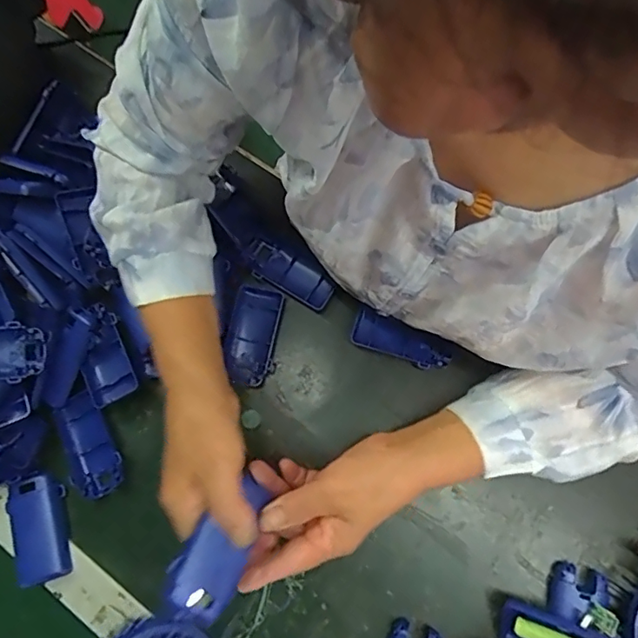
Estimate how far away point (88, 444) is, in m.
0.473
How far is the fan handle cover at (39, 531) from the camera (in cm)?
46.6
